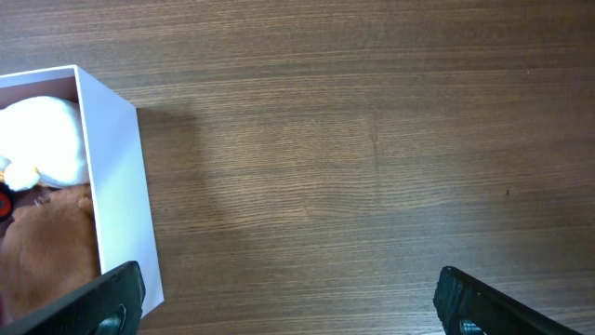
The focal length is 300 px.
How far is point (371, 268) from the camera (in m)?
0.291
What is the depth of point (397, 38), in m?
0.328
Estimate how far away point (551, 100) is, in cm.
32.8
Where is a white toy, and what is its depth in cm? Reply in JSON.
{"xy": [42, 143], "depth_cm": 21.9}
